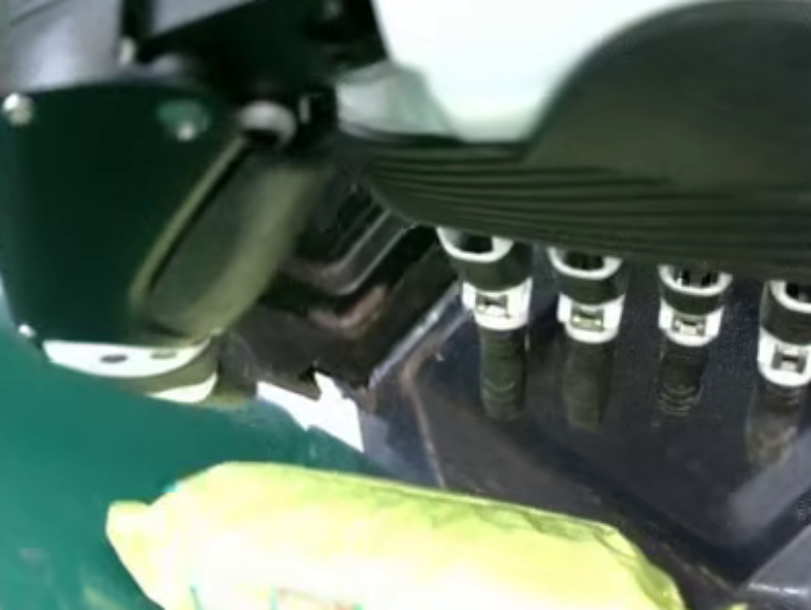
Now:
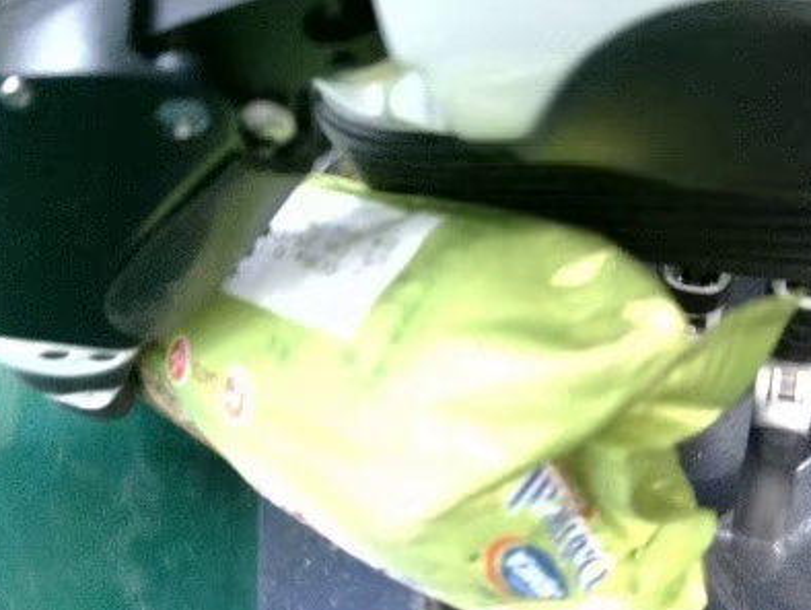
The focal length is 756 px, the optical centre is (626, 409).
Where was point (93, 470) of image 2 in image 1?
out of view
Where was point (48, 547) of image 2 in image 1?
out of view
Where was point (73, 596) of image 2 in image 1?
out of view
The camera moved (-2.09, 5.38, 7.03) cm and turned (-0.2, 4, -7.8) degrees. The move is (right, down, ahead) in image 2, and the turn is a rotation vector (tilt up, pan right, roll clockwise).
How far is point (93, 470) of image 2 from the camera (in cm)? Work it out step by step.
In image 1: out of view, so can't triangulate
Depth by eye ≈ 11.5 cm
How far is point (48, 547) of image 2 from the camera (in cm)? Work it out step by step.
In image 1: out of view, so can't triangulate
Depth by eye ≈ 9.6 cm
